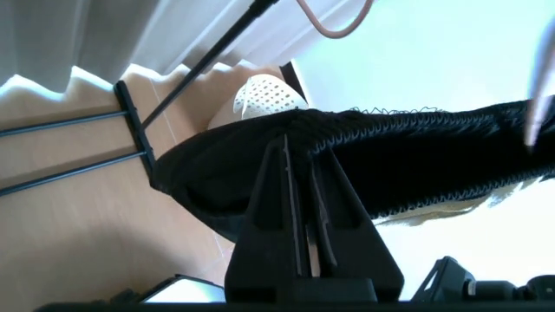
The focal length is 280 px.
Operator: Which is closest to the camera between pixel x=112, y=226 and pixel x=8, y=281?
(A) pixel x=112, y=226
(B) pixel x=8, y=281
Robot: (B)
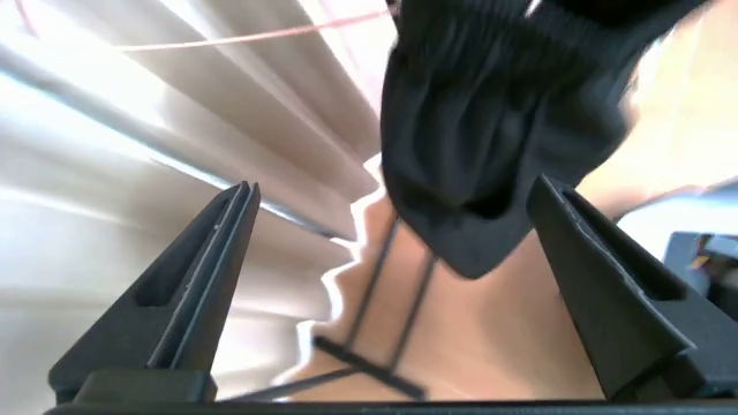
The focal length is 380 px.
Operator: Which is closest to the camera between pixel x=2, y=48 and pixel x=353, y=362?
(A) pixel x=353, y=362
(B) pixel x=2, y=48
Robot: (B)
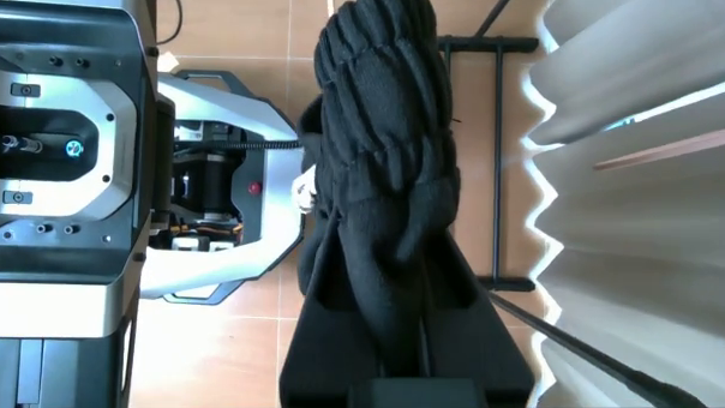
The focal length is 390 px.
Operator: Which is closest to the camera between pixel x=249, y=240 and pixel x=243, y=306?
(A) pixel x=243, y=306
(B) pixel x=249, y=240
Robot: (B)
